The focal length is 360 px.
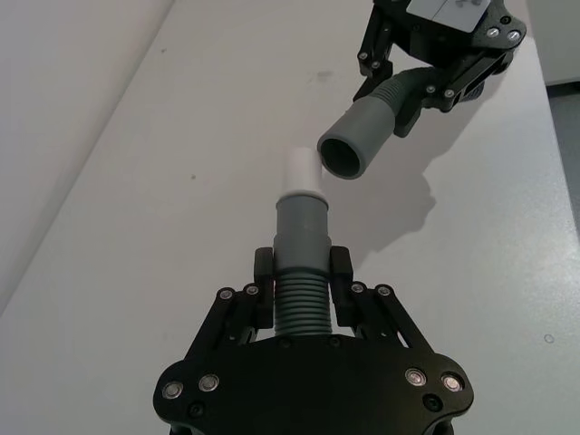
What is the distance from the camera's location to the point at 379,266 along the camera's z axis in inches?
9.01

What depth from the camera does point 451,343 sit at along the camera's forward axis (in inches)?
7.63

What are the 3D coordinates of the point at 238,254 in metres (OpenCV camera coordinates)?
(-0.035, 0.025, 0.252)

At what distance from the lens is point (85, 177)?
1.082ft

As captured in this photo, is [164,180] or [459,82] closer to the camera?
[459,82]

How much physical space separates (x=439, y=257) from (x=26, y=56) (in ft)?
1.267

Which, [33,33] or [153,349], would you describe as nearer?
[153,349]

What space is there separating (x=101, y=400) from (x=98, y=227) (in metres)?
0.136

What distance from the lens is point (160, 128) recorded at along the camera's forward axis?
355 millimetres

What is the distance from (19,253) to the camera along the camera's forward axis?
0.943 ft

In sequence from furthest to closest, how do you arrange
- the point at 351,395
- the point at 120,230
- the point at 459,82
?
the point at 120,230
the point at 459,82
the point at 351,395

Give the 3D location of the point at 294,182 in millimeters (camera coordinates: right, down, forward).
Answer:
(3, -16, 159)

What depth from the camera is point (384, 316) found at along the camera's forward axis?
0.127 meters

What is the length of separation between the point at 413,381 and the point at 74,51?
0.428 meters

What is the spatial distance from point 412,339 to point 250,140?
9.79 inches

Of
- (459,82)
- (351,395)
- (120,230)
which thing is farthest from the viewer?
(120,230)

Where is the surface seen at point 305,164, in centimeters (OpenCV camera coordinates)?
(0.8, -2.5, 16.4)

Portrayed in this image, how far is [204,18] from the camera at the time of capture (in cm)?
48.6

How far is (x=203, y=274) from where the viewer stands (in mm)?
246

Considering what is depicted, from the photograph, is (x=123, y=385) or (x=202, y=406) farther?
(x=123, y=385)

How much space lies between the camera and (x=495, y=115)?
0.961 ft

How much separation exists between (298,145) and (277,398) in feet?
0.807
